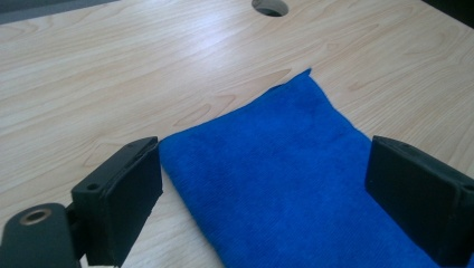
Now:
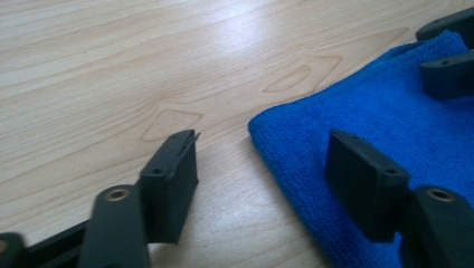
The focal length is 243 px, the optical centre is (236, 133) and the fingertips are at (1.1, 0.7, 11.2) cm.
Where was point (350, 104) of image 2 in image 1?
[232, 129]
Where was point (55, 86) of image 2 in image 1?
[19, 132]
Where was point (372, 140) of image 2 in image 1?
[242, 155]
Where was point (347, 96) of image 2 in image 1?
[230, 123]
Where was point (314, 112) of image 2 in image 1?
[201, 135]
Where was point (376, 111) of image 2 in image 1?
[249, 134]
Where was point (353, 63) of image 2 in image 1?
[244, 99]
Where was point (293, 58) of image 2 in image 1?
[199, 99]
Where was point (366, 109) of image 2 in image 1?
[242, 133]
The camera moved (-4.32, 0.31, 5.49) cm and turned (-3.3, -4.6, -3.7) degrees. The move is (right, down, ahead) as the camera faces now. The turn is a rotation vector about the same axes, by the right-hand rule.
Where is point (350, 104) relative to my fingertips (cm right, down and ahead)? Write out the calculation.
In image 1: (232, 129)
Lens distortion: small
Without the rotation = (232, 129) rotated by (3.3, 4.6, 3.7) degrees = (252, 115)
Parallax in x = 252 - 350 = -98 px
Pixels from centre = 252 - 236 = 16 px
Depth = (focal length × move right - pixels from centre × move ahead) / parallax = (243 × (-4.32) - 16 × 5.49) / (-98) = (-1049.76 - 87.84) / (-98) = -1137.6 / (-98) = 11.6 cm
Right of the camera = (x - centre x) × depth / focal length = (350 - 236) × 11.6 / 243 = 5.4 cm
Down from the camera = (y - centre y) × depth / focal length = (104 - 133) × 11.6 / 243 = -1.4 cm
From the fingertips = (right, down, depth) - fingertips = (5.4, -1.4, 11.6) - (1.1, 0.7, 11.2) = (4.3, -2.1, 0.4) cm
Is that point where the fingertips would close? no
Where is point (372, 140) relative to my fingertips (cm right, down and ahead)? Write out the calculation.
In image 1: (242, 155)
Lens distortion: small
Without the rotation = (242, 155) rotated by (3.3, 4.6, 3.7) degrees = (261, 142)
Parallax in x = 261 - 372 = -111 px
Pixels from centre = 261 - 236 = 25 px
Depth = (focal length × move right - pixels from centre × move ahead) / parallax = (243 × (-4.32) - 25 × 5.49) / (-111) = (-1049.76 - 137.25) / (-111) = -1187.01 / (-111) = 10.7 cm
Right of the camera = (x - centre x) × depth / focal length = (372 - 236) × 10.7 / 243 = 6.0 cm
Down from the camera = (y - centre y) × depth / focal length = (140 - 133) × 10.7 / 243 = 0.3 cm
From the fingertips = (right, down, depth) - fingertips = (6.0, 0.3, 10.7) - (1.1, 0.7, 11.2) = (4.9, -0.4, -0.5) cm
Is that point where the fingertips would close? no
